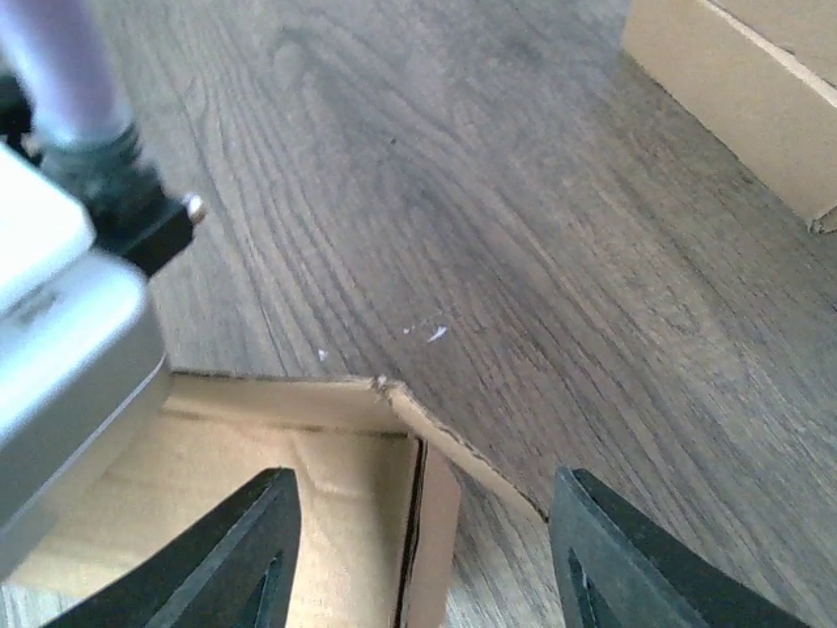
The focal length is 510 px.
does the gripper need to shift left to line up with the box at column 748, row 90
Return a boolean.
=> False
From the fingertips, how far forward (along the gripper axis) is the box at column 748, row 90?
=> 23.2 centimetres.
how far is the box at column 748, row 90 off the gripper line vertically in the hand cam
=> 6.5 centimetres up.
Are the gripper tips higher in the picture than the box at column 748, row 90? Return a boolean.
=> False.
